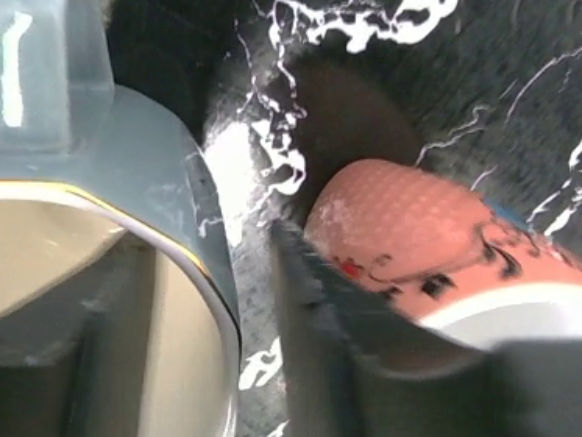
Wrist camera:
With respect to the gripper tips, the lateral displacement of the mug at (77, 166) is 2.3cm to the left.
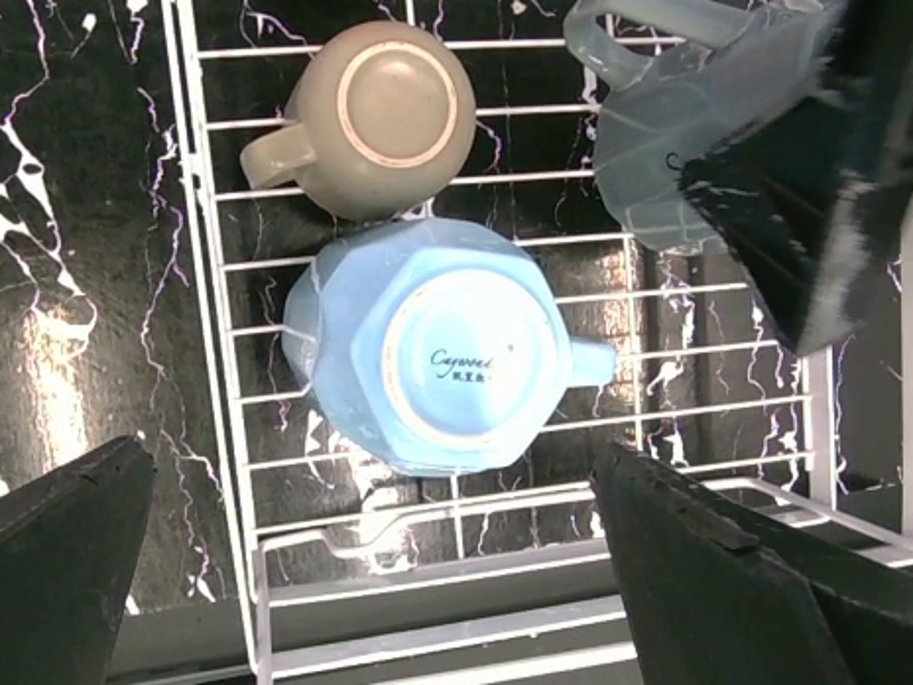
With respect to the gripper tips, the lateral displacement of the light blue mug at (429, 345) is 1.3cm to the right.
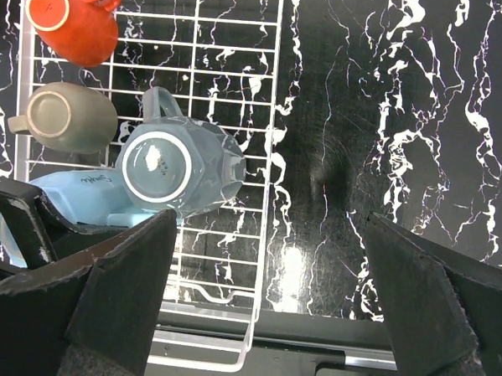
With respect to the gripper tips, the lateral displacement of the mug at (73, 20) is 16.6cm to the left.
